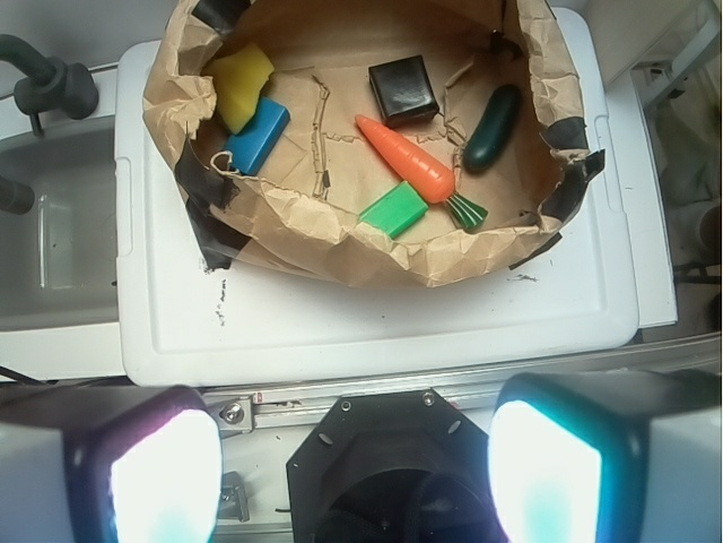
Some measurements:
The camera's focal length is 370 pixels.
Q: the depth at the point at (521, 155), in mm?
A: Depth: 288 mm.
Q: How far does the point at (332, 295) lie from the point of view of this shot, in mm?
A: The camera is 306 mm from the point at (332, 295).
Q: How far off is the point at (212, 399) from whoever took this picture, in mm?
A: Roughly 303 mm.
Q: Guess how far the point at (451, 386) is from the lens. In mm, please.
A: About 301 mm.
